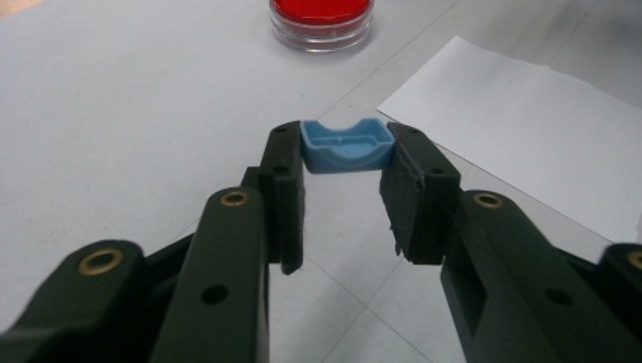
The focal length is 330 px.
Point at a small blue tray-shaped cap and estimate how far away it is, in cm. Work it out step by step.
Position in the image: (329, 156)
Endpoints: (304, 148), (393, 143)
Span in pixels = sqrt((393 - 304)^2 + (148 - 143)^2) = 89 px
Actual span ≈ 2.7 cm
Depth = focal length * actual span / span in pixels = 330 * 2.7 / 89 = 10.0 cm
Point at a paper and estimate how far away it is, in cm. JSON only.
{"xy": [524, 120], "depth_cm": 20.5}
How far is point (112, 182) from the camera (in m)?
0.186
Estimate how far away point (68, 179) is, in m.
0.187
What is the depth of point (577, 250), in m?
0.156
